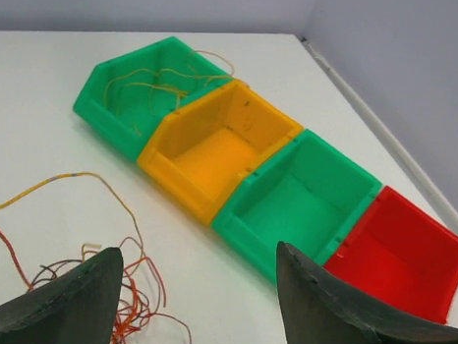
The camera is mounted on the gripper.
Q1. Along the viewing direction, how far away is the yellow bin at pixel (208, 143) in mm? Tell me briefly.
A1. Close to 554 mm.

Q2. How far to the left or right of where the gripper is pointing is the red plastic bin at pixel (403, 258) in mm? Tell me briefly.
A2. 251 mm to the right, approximately.

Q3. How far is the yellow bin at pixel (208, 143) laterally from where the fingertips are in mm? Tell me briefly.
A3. Close to 2 mm to the right.

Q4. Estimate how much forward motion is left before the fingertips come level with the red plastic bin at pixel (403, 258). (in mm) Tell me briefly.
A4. 180 mm from the fingertips.

